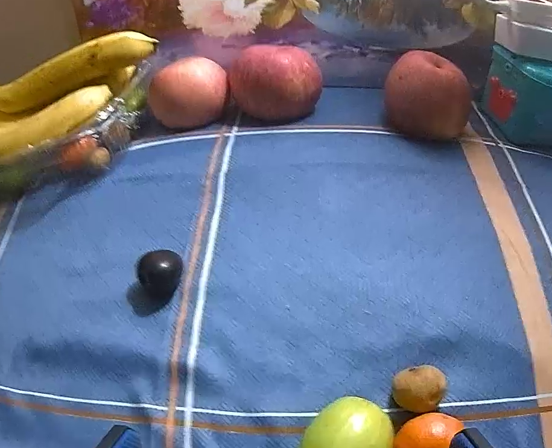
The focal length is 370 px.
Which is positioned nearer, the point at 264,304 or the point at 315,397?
the point at 315,397

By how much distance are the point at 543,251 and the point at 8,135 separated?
17.10 inches

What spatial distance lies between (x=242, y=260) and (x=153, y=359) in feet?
0.262

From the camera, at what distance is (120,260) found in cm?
23.5

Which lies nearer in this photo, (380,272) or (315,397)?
(315,397)

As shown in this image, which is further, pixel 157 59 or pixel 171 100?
pixel 157 59

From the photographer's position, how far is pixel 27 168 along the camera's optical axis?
287 mm

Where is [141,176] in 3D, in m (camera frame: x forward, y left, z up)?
(0.289, 0.109, 0.043)

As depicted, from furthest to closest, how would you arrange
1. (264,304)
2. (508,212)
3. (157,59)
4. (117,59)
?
(157,59) → (117,59) → (508,212) → (264,304)

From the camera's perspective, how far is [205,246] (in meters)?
0.236

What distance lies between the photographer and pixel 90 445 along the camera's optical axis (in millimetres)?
154

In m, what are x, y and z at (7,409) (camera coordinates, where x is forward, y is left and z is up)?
(0.169, 0.176, -0.104)

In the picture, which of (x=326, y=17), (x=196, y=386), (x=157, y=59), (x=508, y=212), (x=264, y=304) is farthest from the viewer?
(x=157, y=59)

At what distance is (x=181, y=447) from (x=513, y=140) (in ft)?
1.205

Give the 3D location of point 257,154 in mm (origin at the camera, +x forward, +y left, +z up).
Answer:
(290, 15, 55)

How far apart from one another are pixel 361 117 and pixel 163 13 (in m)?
0.219

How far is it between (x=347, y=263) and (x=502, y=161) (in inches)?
7.20

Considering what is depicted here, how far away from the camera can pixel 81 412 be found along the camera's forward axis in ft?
0.548

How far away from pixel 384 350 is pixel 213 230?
0.435 ft

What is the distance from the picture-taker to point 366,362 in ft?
0.577

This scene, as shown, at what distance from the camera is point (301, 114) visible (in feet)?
1.048

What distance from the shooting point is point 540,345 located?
0.169 meters

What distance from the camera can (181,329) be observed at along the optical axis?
19.7cm
